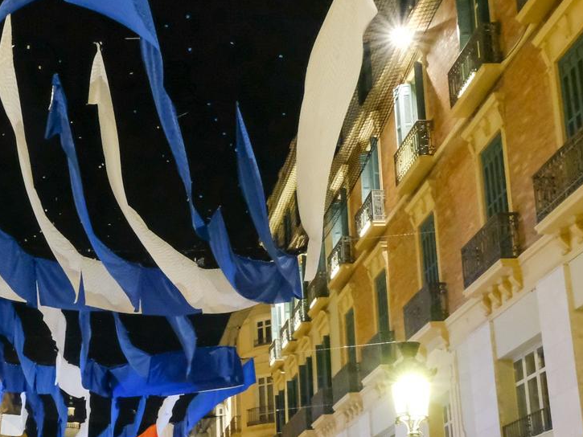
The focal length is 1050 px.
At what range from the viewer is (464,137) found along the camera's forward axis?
22.7m

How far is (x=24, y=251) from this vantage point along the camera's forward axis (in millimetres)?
14506

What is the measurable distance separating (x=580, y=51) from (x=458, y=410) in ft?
26.7

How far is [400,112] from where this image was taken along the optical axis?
28.3 metres

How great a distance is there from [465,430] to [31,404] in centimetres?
1096

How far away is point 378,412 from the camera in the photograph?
2798 cm

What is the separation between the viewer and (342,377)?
103 feet

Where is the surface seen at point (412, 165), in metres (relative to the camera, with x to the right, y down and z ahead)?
(2.73, -1.17, 25.05)

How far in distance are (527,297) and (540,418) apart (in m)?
2.14

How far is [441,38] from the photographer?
25137mm

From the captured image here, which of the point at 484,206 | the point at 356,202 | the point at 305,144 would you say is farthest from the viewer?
the point at 356,202

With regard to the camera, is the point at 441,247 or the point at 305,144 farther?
the point at 441,247

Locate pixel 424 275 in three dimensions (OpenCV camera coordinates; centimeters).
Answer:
(306, 136, 2524)

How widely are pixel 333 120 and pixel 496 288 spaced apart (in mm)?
10755

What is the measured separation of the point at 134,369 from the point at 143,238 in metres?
8.07

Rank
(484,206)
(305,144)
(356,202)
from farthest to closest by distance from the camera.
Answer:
(356,202), (484,206), (305,144)

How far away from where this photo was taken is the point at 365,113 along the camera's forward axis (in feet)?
101

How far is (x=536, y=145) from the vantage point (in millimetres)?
19322

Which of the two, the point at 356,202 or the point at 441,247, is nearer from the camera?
the point at 441,247

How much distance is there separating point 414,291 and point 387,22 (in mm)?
6685

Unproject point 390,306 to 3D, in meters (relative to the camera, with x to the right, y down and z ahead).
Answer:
(2.52, 2.32, 27.97)

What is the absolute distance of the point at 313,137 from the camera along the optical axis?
35.8 ft
